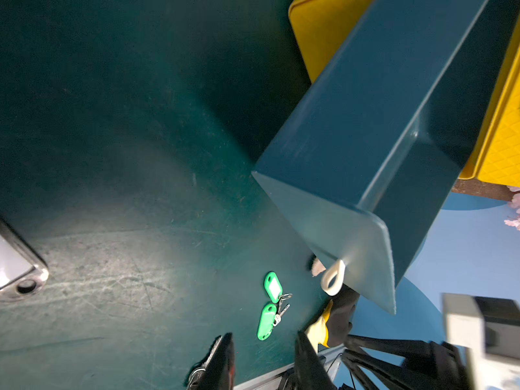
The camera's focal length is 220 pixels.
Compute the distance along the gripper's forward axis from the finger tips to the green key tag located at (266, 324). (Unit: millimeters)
Along the gripper's pointing direction, the green key tag located at (266, 324) lies ahead of the fingertips by 131 millimeters.
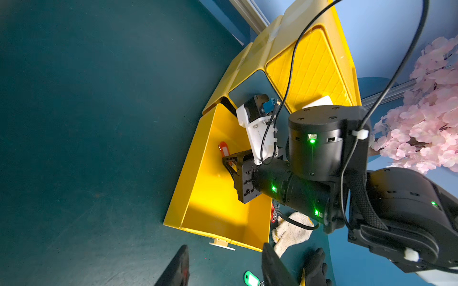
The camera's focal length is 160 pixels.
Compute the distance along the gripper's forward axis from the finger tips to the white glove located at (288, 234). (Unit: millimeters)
Along the gripper's pointing direction, the white glove located at (288, 234) lies ahead of the fingertips by 217 millimeters.
